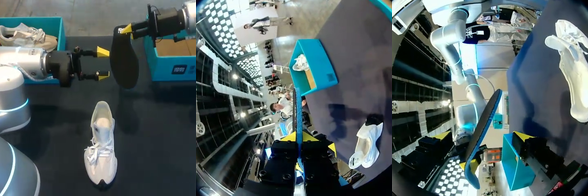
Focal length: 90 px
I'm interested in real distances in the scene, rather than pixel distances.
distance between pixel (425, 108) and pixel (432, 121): 1.19 metres
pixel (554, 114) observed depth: 0.28 metres
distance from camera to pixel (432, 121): 4.78 metres
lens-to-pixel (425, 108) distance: 4.12 metres
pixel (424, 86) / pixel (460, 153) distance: 5.38 metres
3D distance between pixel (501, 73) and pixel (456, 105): 1.48 metres
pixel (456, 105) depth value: 2.21 metres
